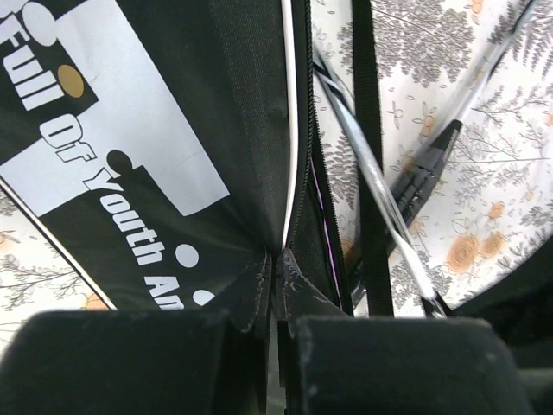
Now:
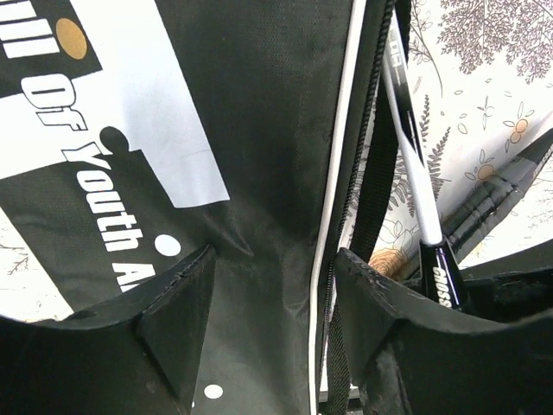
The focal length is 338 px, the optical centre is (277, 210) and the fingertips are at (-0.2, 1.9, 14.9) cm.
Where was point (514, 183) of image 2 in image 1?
[429, 169]
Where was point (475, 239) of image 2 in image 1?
[408, 221]
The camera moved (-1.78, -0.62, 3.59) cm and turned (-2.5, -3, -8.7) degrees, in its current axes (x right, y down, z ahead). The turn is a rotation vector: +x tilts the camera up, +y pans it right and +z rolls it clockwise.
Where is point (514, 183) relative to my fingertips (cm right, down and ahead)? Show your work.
Same point in image 1: (429, 169)
Lens distortion: small
Corrected for the turn = (429, 169) rotated by (2.5, 3, 8.7) degrees = (457, 178)
Parallax in x = 457 - 514 = -57 px
Pixels from centre = 457 - 277 = 180 px
Depth = (focal length · move right - pixels from centre · move ahead) / parallax = (338 · (-1.78) - 180 · 3.59) / (-57) = (-601.64 - 646.2) / (-57) = -1247.84 / (-57) = 21.9 cm
Right of the camera ≈ 15.6 cm
Down from the camera ≈ -1.8 cm
Offset = (right, down, depth) - fingertips = (15.6, -1.8, 21.9) - (-0.2, 1.9, 14.9) = (15.8, -3.7, 7.0) cm
If I closed now, would that point be between the fingertips? no
